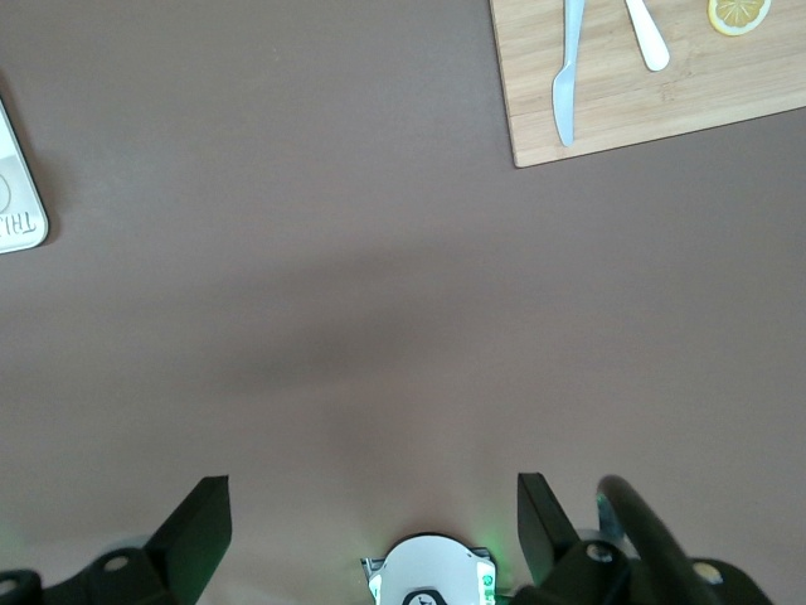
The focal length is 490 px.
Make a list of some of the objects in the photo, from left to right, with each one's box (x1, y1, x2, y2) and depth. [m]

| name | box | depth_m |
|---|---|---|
| white rectangular object | [0, 101, 48, 253] | 0.592 |
| wooden cutting board | [490, 0, 806, 166] | 0.507 |
| silver knife | [553, 0, 584, 146] | 0.510 |
| white utensil handle | [626, 0, 670, 72] | 0.499 |

